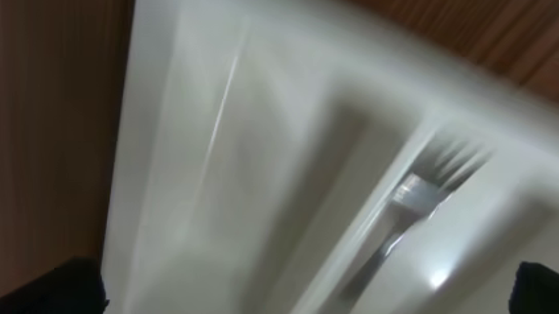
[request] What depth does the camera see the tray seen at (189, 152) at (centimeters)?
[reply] Its depth is about 25.6 centimeters.
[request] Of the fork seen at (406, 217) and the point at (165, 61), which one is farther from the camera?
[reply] The fork seen at (406, 217) is deeper.
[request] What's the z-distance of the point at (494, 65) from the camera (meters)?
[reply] I'd estimate 0.174 meters.
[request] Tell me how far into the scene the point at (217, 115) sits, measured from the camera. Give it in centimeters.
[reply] Around 24.6 centimeters.
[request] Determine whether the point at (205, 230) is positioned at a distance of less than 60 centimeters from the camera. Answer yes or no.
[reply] yes
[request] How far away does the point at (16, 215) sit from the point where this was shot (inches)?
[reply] The depth is 15.4 inches.
